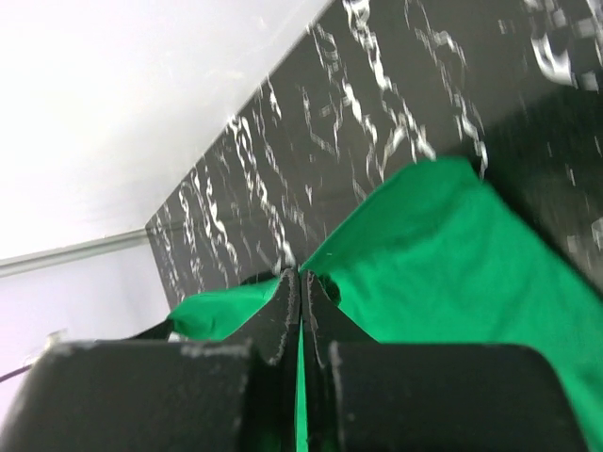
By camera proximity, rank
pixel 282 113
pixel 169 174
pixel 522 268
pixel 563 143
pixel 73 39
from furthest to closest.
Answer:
pixel 169 174
pixel 282 113
pixel 73 39
pixel 522 268
pixel 563 143

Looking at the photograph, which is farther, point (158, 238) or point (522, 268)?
point (158, 238)

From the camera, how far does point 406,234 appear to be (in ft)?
0.947

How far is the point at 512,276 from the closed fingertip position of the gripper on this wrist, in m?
0.159

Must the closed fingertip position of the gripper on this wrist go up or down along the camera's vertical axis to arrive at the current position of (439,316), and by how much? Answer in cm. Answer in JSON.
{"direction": "down", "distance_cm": 4.8}

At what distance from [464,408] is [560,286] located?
0.751 ft

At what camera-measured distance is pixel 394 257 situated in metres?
0.305

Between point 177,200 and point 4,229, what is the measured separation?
258 millimetres

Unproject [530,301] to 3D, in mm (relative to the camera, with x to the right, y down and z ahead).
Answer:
(141, 45, 228)

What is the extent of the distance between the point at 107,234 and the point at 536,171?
0.838 metres

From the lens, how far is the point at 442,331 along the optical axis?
0.284 meters

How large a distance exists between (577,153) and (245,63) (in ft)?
0.930

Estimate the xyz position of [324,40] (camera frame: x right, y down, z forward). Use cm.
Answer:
(1.7, -16.3, 31.4)

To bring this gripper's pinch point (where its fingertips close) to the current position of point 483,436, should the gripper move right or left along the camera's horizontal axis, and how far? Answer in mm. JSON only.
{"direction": "right", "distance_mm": 16}

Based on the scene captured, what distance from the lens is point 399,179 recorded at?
0.258 metres

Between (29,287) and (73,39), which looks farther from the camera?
(29,287)

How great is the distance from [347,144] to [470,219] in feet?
0.403

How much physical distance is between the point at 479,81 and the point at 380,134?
8.2 centimetres

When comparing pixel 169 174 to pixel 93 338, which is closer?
pixel 169 174

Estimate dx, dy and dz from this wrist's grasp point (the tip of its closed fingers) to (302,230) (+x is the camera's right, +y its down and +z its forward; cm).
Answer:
(-0.1, -1.9, 24.5)

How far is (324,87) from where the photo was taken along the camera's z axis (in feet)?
1.067

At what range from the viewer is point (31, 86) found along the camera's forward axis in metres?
0.281

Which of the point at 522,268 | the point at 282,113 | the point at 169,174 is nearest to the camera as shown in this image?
the point at 522,268

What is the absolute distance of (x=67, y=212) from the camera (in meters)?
0.580

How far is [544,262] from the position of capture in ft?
0.715

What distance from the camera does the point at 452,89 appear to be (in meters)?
0.239

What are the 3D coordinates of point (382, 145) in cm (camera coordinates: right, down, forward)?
(6.1, -6.7, 29.1)
